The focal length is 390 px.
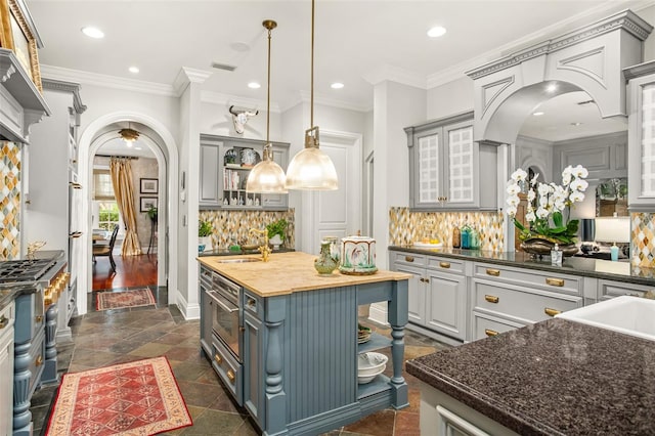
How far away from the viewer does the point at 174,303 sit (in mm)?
5504

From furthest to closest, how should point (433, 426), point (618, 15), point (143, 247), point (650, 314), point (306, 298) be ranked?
point (143, 247), point (618, 15), point (306, 298), point (650, 314), point (433, 426)

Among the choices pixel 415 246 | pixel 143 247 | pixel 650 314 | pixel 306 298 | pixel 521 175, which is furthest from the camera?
pixel 143 247

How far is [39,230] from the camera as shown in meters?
3.70

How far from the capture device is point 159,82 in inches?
199

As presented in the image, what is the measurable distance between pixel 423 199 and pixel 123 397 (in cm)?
346

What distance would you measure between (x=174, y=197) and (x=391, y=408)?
13.5 feet

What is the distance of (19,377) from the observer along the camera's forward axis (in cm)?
209

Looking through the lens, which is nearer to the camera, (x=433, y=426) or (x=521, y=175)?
(x=433, y=426)

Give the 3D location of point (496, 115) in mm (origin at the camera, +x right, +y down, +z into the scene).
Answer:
(1586, -963, 3662)

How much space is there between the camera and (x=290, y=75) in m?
4.81

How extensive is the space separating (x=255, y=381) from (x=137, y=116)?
4100 millimetres

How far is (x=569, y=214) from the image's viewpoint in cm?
507

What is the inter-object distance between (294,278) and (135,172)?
10572mm

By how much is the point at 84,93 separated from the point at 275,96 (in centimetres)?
242

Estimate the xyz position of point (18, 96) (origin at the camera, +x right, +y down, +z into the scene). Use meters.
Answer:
(-2.11, -0.83, 2.68)

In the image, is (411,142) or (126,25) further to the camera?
(411,142)

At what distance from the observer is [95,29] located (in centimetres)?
363

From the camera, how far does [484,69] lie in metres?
3.67

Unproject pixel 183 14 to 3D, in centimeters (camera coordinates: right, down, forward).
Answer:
(-124, -175, 336)

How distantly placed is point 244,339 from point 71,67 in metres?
4.10

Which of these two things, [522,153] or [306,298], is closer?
[306,298]

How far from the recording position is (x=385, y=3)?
3.14 m
